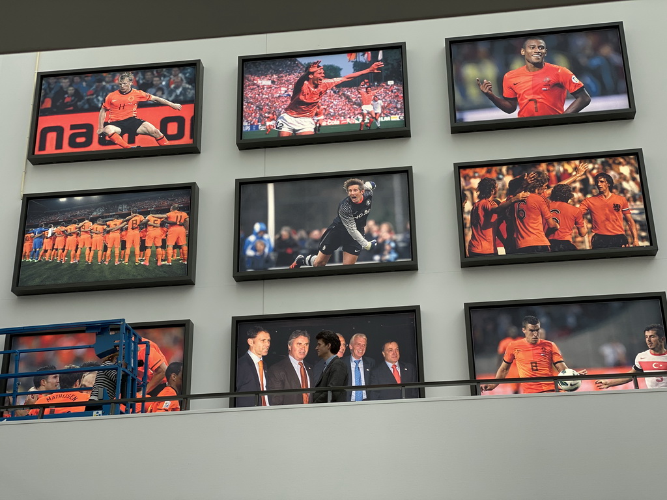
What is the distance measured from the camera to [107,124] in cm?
1045

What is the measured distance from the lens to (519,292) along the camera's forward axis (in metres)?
9.24

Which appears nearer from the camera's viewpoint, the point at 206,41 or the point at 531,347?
the point at 531,347

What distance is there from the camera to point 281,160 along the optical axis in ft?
33.3

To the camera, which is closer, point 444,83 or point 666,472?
point 666,472

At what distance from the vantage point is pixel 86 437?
6887 millimetres

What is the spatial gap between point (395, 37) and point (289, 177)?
7.68ft

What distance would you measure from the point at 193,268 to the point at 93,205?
159 cm

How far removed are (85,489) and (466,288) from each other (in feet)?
15.3

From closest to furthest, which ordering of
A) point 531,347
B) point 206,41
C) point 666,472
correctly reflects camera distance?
point 666,472 < point 531,347 < point 206,41

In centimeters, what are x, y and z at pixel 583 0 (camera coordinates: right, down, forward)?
(80, -80, 264)

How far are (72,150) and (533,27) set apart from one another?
6.01m

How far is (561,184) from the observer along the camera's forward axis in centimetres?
951

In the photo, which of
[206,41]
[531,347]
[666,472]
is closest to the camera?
[666,472]

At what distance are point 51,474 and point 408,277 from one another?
175 inches

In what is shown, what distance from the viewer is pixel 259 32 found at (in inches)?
115

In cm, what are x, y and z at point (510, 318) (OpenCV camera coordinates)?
(195, 76, 908)

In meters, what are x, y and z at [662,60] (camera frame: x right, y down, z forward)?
(4.01, -2.31, 9.99)

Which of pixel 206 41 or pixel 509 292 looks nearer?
pixel 509 292

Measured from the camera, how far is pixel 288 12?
272cm

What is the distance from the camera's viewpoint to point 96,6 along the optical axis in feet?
8.71

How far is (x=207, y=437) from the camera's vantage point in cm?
678

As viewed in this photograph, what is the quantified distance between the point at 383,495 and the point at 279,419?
1.05 meters
